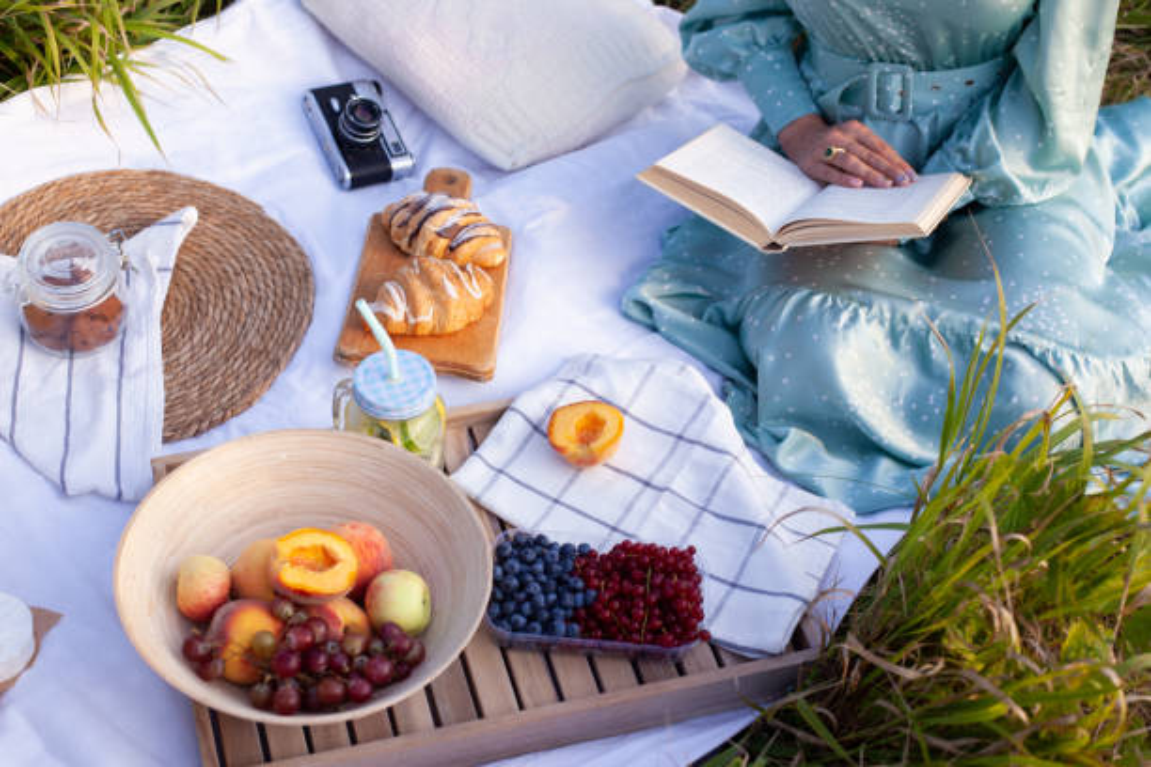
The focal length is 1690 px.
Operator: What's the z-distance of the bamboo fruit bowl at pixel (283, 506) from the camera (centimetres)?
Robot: Close to 137.1 cm.
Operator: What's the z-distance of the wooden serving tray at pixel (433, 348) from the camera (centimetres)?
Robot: Close to 163.5 cm.
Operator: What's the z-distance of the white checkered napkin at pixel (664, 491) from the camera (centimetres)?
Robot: Close to 152.1 cm.
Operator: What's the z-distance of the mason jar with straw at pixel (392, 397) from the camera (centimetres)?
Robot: Close to 137.8 cm.
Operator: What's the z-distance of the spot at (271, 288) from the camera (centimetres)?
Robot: Close to 170.6 cm.
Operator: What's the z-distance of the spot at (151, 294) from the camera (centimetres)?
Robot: Close to 163.9 cm.
